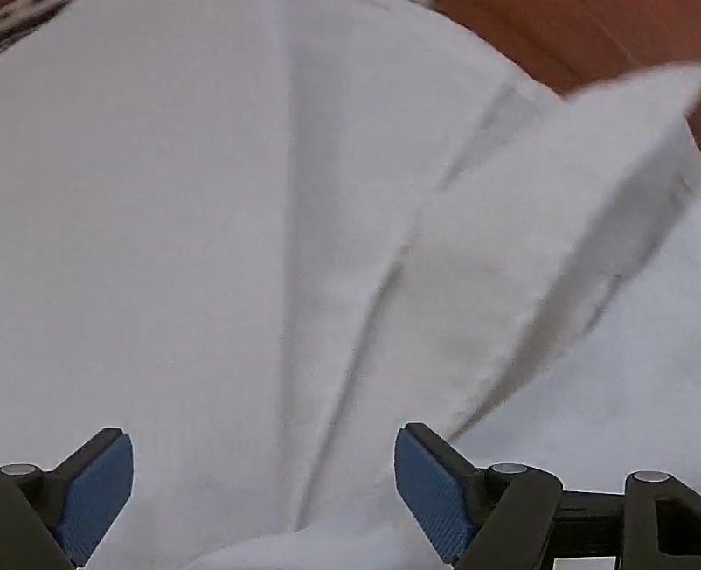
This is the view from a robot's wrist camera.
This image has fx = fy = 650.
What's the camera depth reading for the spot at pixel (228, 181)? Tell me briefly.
That's 233mm.
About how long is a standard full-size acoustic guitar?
A full-size acoustic guitar is about one metre long.
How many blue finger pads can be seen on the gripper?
Two
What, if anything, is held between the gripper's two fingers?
Nothing gripped between them
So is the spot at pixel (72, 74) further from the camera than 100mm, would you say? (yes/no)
Yes.
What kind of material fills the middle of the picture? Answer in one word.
Fabric
